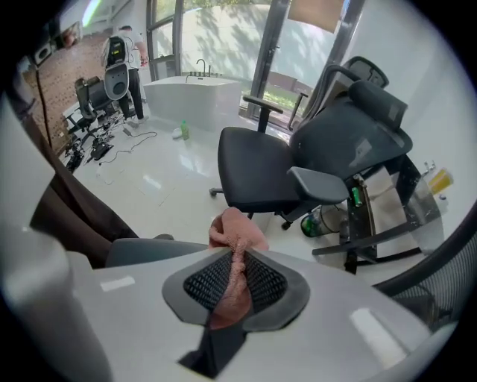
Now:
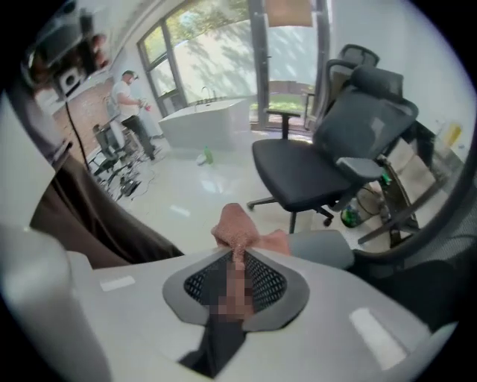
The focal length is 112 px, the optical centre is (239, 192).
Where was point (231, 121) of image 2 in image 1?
[217, 101]
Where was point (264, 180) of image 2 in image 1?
[220, 170]
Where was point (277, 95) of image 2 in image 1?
[277, 89]
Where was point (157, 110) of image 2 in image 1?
[148, 72]
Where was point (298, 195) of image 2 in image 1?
[250, 194]
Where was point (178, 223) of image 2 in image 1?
[138, 197]
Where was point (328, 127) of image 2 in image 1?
[308, 132]
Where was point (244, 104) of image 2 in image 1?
[237, 87]
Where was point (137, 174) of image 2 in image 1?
[111, 138]
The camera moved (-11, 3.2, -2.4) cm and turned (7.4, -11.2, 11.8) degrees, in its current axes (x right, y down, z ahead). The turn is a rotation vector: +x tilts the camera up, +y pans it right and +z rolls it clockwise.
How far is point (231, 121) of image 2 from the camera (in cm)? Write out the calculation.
Match in image 1: (217, 101)
Lens distortion: too large to triangulate
Depth ~ 129.8 cm
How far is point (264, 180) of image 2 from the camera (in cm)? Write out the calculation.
Match in image 1: (220, 170)
Lens distortion: small
With the camera's turn undone = (220, 170) rotated by (-7.4, 11.2, -11.8) degrees = (240, 187)
Parallax in x = 240 - 264 = -24 px
Pixels from centre = 240 - 239 = 1 px
Depth = (focal length * move right - pixels from centre * move ahead) / parallax = (112 * (-11) - 1 * (-2.4)) / (-24) = (-1232 - (-2.4)) / (-24) = -1229.6 / (-24) = 51.2 cm
